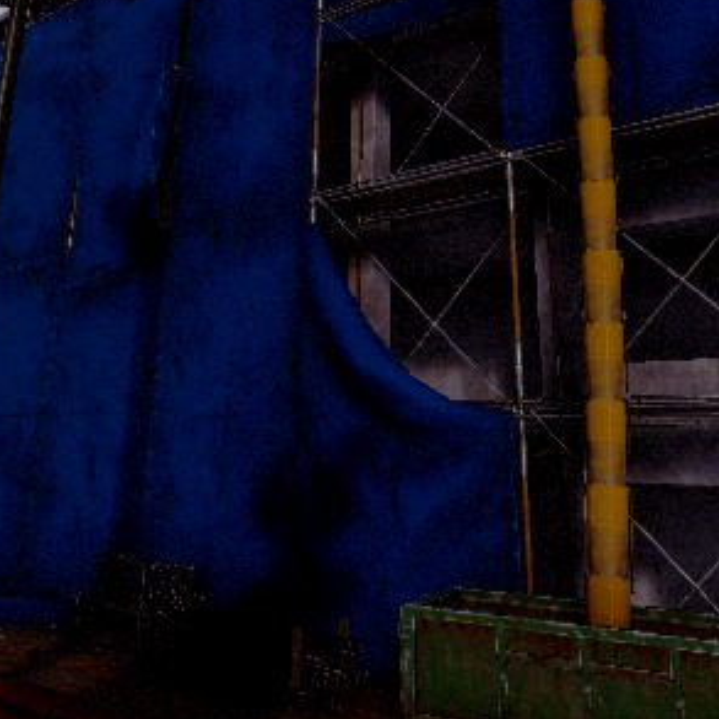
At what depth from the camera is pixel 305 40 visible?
15.3 metres

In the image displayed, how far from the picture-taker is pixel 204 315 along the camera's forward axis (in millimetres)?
16001

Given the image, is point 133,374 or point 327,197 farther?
point 133,374

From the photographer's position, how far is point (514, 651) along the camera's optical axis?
868 cm

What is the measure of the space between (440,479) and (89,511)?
8.69m

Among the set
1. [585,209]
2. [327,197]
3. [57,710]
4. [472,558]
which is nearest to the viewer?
[57,710]

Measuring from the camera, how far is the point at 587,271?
418 inches

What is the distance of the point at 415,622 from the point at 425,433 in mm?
3815

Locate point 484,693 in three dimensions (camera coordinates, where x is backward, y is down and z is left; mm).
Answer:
(-8778, 3259, -1206)

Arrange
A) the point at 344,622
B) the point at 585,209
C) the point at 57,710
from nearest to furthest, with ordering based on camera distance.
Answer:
the point at 57,710
the point at 585,209
the point at 344,622

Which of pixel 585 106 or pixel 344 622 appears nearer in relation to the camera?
pixel 585 106

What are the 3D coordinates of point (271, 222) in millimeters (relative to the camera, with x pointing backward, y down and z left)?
(-15254, -2741, 1770)

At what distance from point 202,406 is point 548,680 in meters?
8.94

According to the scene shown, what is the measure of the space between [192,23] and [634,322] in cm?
1209

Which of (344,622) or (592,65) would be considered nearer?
(592,65)

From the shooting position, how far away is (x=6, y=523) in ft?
62.3

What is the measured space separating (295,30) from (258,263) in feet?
16.5

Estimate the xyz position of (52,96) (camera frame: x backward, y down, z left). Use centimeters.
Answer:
(-2089, -746, 879)

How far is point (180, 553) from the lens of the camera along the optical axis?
15519 millimetres

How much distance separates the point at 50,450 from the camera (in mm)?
18411

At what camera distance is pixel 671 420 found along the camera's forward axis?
12.6 meters

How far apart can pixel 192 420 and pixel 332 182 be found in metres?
9.33

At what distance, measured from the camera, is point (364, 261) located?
631 inches
